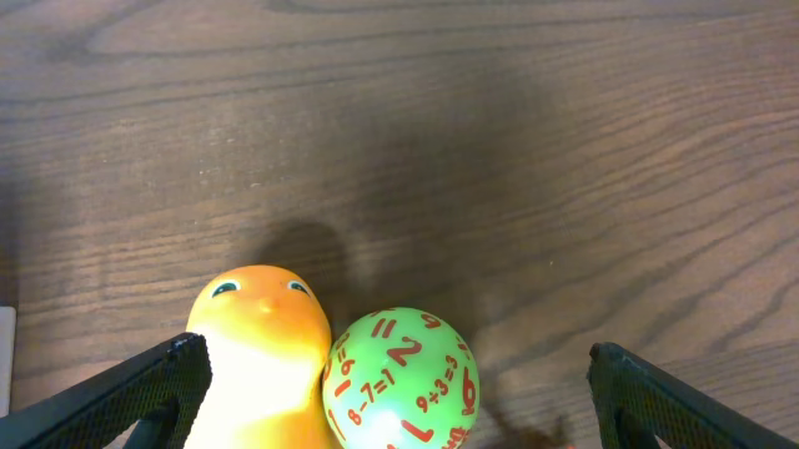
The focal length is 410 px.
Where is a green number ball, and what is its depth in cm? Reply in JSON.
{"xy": [402, 379], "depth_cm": 14.6}
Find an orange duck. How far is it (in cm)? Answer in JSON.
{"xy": [256, 337], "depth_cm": 15.1}
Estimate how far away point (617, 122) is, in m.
0.24
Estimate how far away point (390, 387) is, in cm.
14.5
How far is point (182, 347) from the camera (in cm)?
8.8
